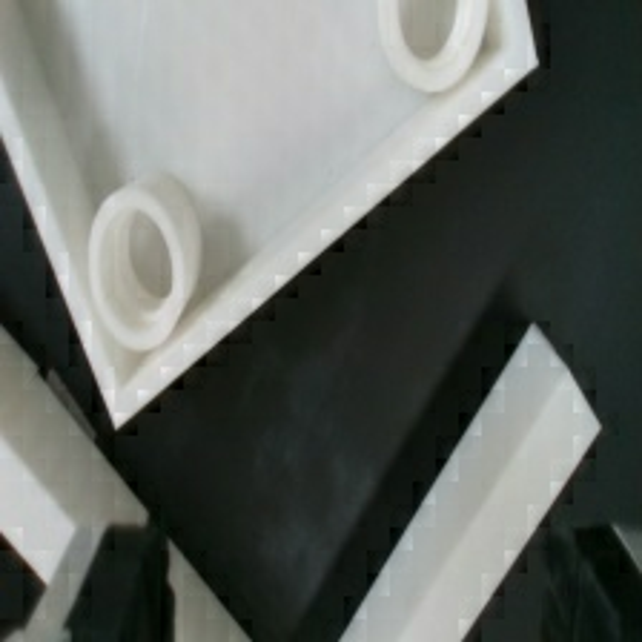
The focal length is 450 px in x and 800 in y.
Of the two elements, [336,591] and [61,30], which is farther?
[336,591]

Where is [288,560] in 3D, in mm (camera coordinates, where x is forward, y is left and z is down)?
(207, 17, 63)

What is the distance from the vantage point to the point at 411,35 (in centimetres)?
16.2

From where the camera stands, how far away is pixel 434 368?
0.193 meters

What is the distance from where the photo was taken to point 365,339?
0.622 feet

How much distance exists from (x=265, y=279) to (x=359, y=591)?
10.5 cm

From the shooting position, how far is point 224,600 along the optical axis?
209mm

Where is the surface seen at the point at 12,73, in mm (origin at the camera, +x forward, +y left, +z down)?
(146, 101, -44)

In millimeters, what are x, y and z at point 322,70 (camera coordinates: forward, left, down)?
(166, 1, -51)

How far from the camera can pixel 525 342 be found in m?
0.186

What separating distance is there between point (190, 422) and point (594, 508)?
0.184 meters

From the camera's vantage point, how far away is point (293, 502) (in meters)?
0.202

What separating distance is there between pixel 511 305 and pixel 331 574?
0.104 m

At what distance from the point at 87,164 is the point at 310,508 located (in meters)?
0.119

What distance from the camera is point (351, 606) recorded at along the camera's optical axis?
8.35 inches

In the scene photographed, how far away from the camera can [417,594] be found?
0.181m

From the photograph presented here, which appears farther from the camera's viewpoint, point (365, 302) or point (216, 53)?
point (365, 302)

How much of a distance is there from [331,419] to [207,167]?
0.078 m

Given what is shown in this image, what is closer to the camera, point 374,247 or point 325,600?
point 374,247

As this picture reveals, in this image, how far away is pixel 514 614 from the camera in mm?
219

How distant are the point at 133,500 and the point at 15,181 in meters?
0.083
